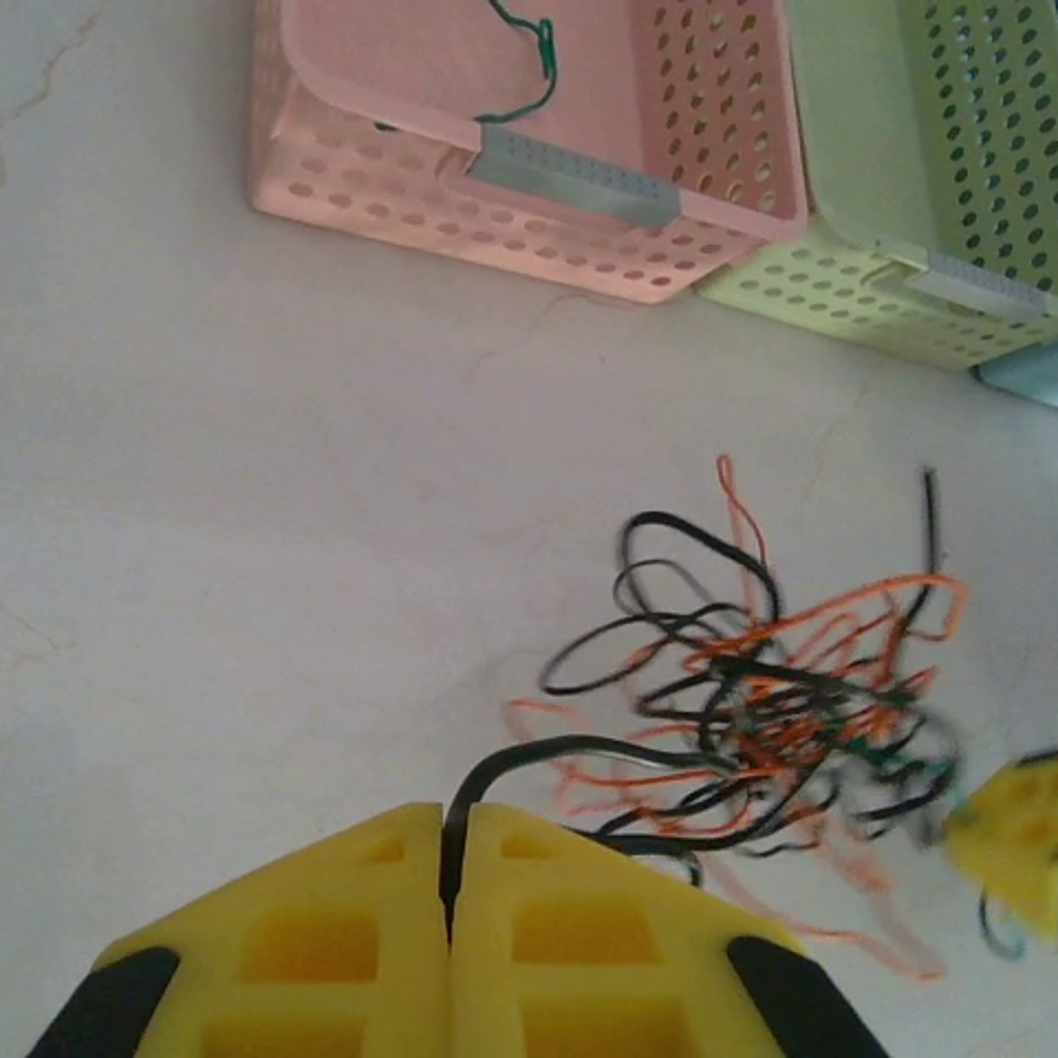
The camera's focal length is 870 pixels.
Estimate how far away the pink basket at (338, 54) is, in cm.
33.7
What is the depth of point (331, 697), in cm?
29.2
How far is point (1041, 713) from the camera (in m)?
0.45
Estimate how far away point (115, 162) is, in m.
0.31
